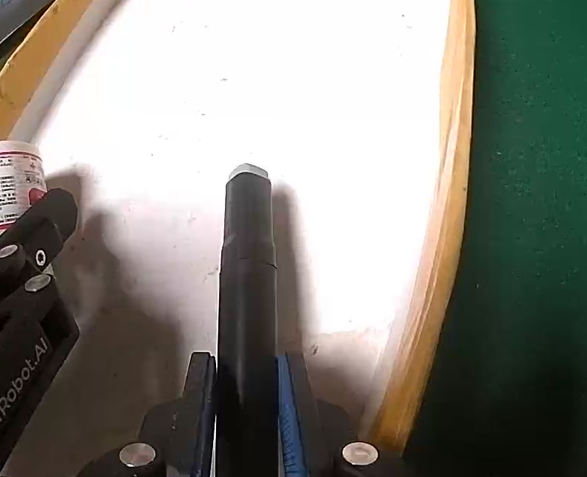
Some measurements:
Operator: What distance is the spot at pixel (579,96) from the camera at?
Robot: approximately 6.2 in
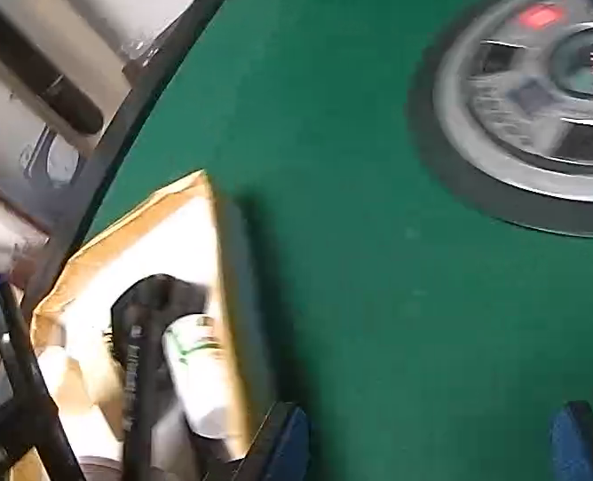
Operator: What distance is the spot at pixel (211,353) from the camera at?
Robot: approximately 9.5 in
